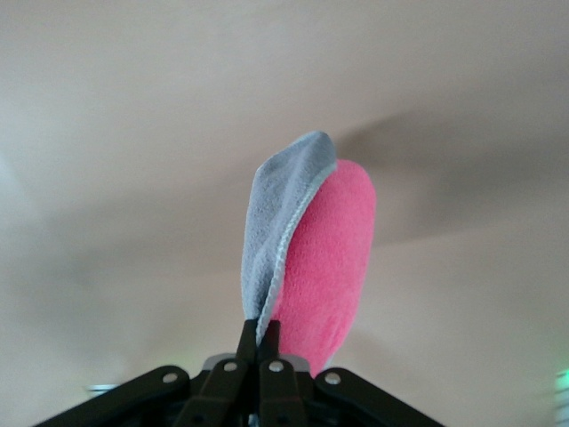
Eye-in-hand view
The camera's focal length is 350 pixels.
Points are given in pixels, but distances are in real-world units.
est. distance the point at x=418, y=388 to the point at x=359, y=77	0.57 metres.
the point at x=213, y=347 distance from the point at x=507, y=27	0.69 metres.
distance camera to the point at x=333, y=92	0.44 metres.
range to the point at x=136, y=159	0.53 metres.
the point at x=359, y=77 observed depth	0.42 metres.
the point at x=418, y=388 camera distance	0.64 metres.
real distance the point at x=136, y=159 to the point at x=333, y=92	0.32 metres.
